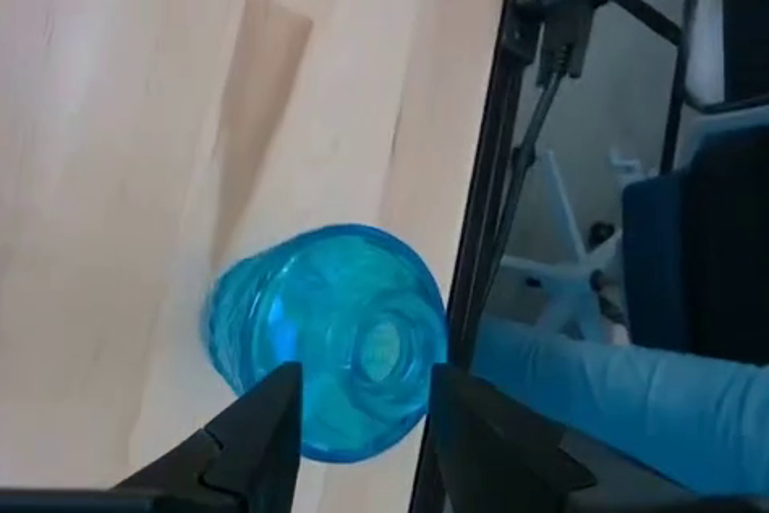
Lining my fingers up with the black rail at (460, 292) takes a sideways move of 5.9 cm right.
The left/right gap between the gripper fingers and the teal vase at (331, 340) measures 0.9 cm left.
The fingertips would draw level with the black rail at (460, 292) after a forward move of 16.0 cm.
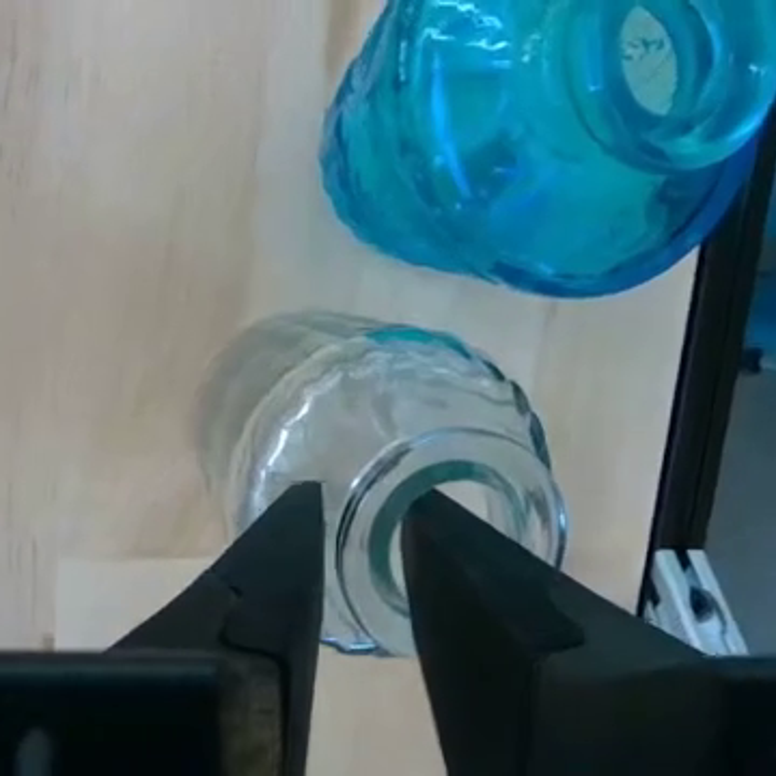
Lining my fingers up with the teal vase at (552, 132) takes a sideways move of 2.7 cm right.
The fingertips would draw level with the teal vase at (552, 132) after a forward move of 1.7 cm.
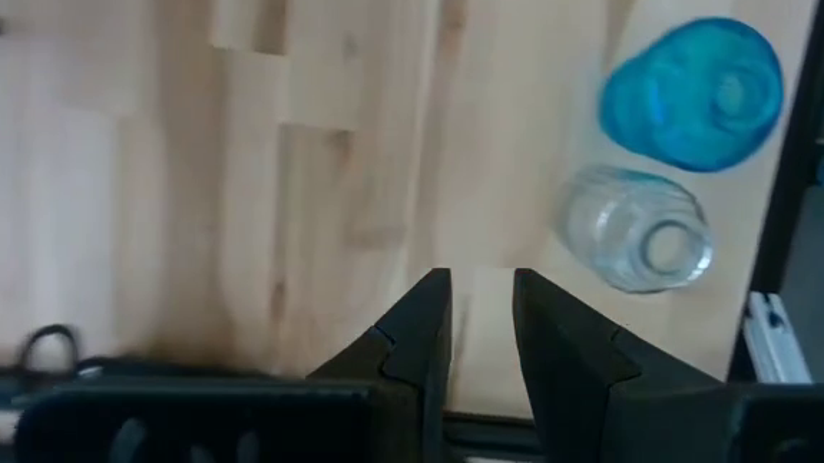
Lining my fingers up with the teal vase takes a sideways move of 10.0 cm right.
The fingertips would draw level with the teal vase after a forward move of 11.4 cm.
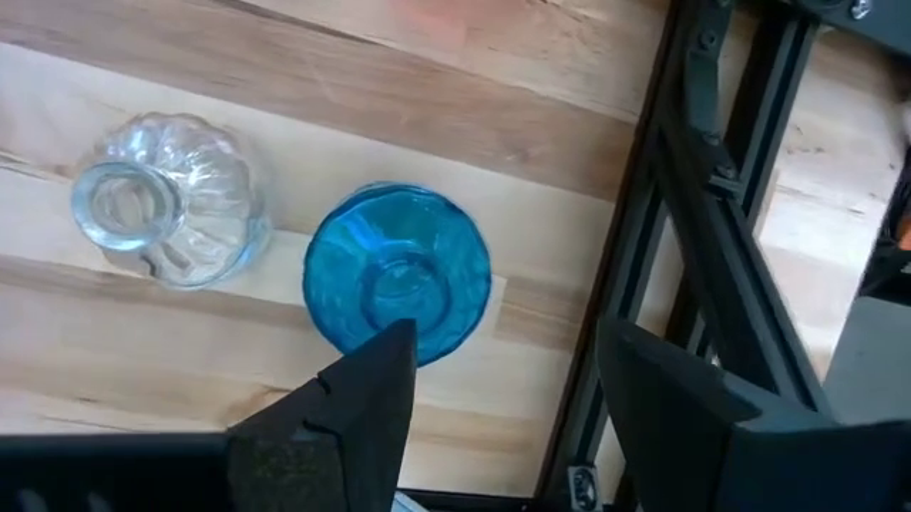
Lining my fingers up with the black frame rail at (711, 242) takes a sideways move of 8.7 cm right.
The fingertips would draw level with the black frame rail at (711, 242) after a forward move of 7.8 cm.
